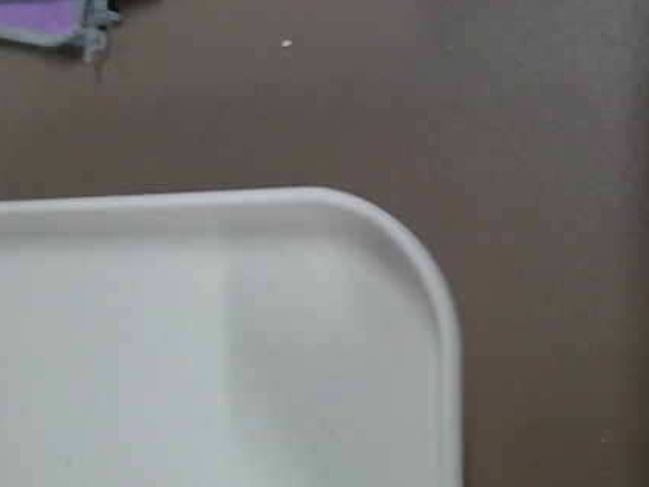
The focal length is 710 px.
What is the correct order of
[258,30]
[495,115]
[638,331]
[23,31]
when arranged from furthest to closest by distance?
1. [23,31]
2. [258,30]
3. [495,115]
4. [638,331]

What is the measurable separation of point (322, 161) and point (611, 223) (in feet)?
0.35

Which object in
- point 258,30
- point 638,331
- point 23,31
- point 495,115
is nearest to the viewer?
point 638,331

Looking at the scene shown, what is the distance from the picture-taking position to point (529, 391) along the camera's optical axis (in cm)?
23.9

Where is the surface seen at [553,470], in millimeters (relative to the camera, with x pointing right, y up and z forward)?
(78, -77, 234)

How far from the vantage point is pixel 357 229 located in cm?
23.1

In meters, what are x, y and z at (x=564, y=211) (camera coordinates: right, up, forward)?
(0.082, 0.011, 0.238)

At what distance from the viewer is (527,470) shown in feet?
0.78

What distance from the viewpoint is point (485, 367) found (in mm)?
244

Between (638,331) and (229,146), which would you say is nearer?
(638,331)

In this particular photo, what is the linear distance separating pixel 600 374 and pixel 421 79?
121mm

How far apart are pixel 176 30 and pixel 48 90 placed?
62 mm

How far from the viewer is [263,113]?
10.91 inches

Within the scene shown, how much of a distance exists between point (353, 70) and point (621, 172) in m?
0.10

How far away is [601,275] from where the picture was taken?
233 mm

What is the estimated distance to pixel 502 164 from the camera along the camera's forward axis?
24.6 cm

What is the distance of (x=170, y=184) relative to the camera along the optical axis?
28.9 centimetres

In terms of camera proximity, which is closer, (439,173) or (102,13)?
(439,173)

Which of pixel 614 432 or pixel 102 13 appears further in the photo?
pixel 102 13

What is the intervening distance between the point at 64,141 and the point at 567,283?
0.21 metres

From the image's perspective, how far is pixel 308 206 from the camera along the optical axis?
0.754ft

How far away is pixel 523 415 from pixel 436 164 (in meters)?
0.09

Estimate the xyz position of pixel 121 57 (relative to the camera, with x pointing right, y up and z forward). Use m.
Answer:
(-0.081, 0.074, 0.299)
